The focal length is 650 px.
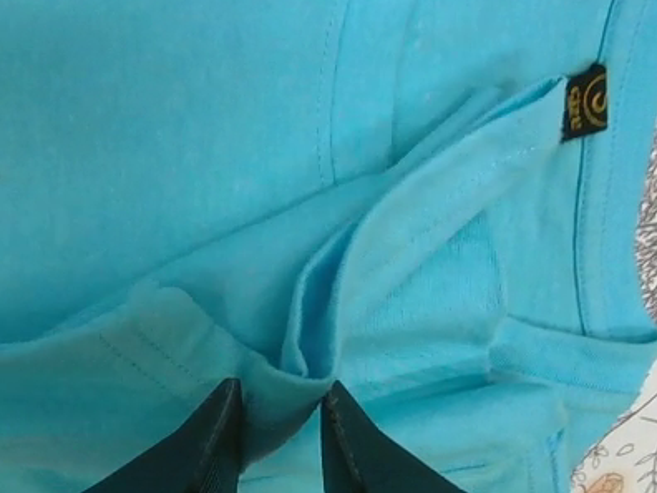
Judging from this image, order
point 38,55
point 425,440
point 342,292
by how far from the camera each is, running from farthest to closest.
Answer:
point 425,440
point 342,292
point 38,55

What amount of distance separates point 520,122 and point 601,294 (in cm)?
7.1

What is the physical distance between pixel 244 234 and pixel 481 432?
0.09 m

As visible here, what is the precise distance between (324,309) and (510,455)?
7.5 centimetres

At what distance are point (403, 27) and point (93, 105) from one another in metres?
0.07

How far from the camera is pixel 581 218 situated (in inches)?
7.76

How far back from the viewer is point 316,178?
16.6 centimetres

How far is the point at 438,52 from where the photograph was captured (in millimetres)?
168

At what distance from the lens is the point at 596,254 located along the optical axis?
0.666ft

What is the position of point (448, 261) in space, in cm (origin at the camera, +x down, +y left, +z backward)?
(0.4, -3.2, -17.5)

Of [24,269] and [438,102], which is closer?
[24,269]

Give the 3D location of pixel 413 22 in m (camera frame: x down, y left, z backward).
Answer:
(-0.053, -0.020, -0.164)

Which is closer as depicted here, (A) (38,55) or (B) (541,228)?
(A) (38,55)

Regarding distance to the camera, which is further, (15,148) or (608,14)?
(608,14)

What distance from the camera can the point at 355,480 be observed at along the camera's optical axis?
3.38 inches

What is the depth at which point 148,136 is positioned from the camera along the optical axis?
0.15 metres

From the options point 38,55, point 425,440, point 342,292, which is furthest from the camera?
point 425,440

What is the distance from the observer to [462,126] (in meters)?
0.17

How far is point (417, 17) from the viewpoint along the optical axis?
16.4cm

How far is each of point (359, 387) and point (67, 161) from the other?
0.318ft

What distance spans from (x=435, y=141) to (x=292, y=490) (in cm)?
10.6

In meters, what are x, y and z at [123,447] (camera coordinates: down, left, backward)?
(0.050, 0.051, -0.156)

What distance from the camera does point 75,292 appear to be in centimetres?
15.3
